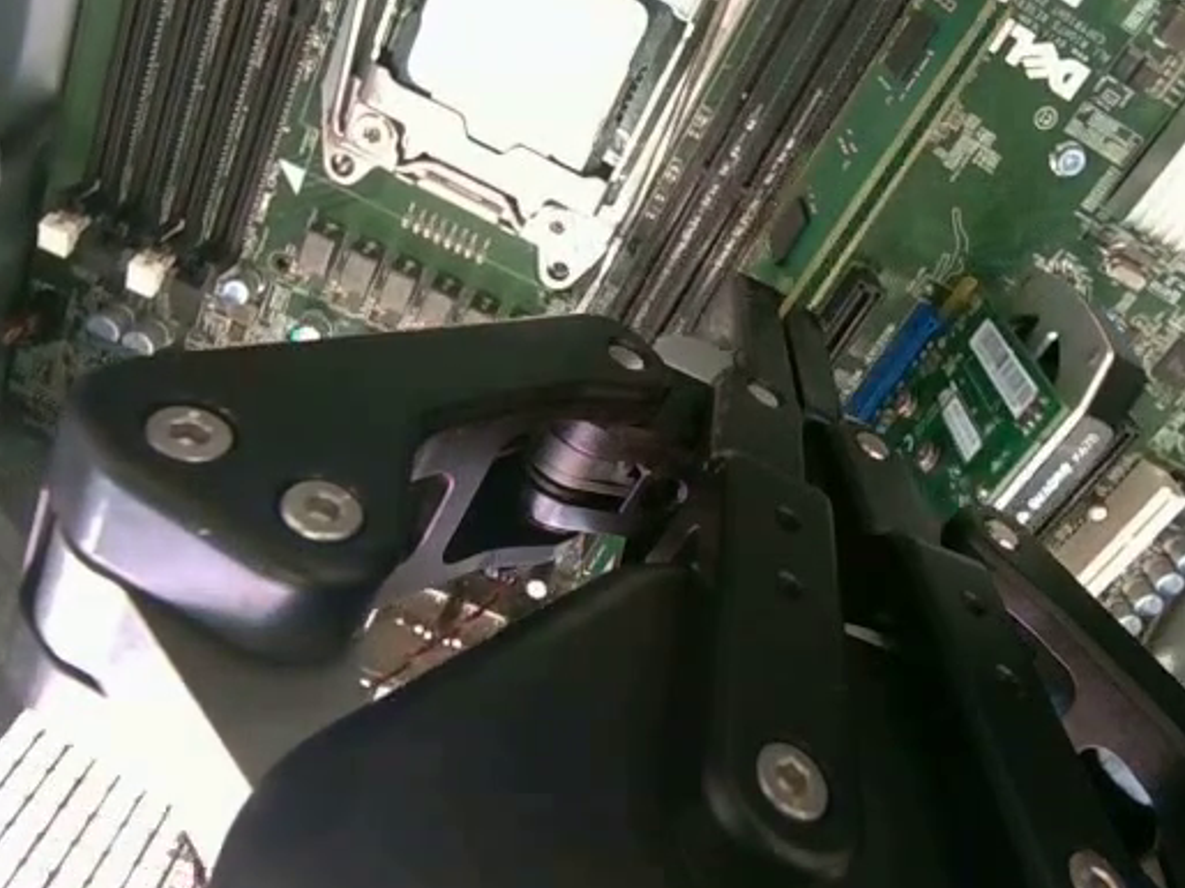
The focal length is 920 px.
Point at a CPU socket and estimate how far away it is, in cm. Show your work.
Pixel: (549, 5)
Edge pixels: (350, 1), (700, 93)
Size in the image = √((700 - 350)² + (93 - 1)²) = 362 px
Actual size ≈ 7.8 cm
Depth = focal length × actual size / size in the image = 920 × 7.8 / 362 = 19.8 cm
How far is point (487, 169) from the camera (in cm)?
21.0
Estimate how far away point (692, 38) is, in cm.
19.7
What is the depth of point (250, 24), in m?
0.198
